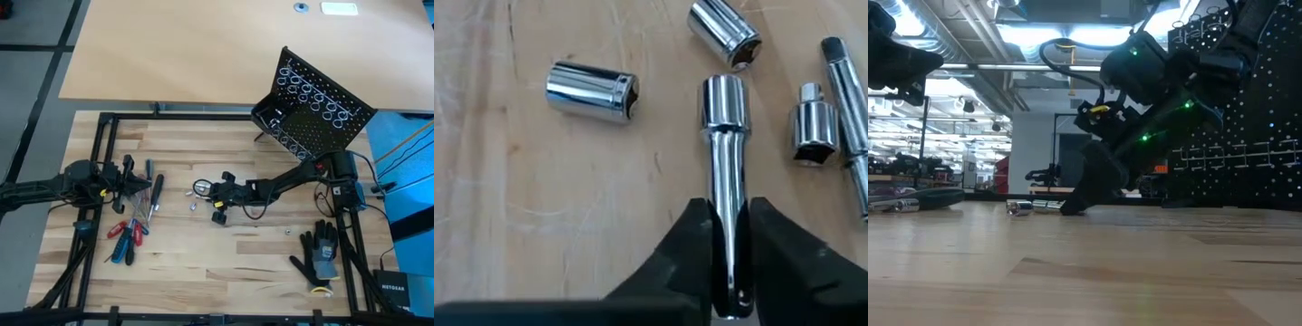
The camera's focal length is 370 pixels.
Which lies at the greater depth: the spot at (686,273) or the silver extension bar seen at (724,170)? The silver extension bar seen at (724,170)
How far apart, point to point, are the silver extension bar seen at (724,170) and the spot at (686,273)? 0.04 m
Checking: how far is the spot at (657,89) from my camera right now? 0.12 m
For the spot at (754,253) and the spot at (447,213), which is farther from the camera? The spot at (447,213)
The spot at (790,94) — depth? 0.12 m
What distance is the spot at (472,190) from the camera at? 0.11 m
